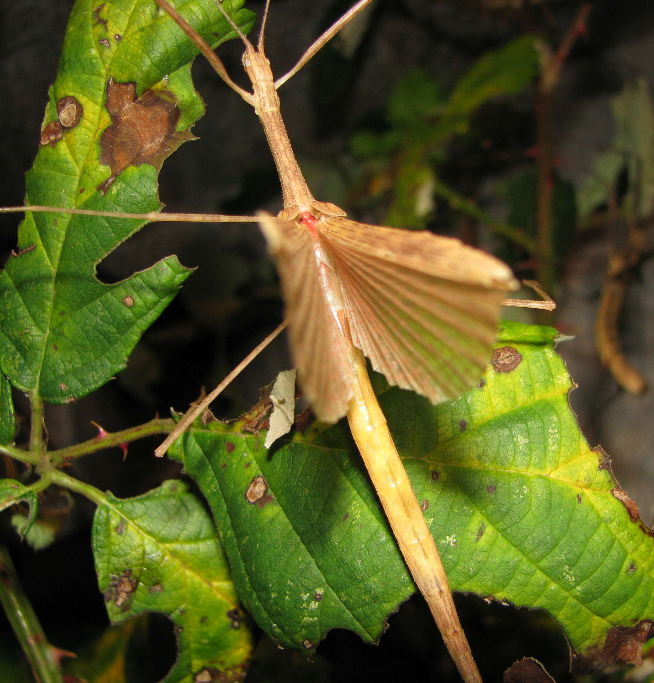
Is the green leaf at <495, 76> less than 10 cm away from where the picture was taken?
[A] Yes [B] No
B
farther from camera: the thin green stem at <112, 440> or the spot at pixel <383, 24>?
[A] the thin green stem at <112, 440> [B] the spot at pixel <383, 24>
B
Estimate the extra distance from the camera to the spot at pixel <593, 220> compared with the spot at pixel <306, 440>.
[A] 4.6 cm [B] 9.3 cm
B
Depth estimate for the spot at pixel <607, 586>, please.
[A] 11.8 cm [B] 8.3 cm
B
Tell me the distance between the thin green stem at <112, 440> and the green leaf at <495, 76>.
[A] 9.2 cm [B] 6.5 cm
A
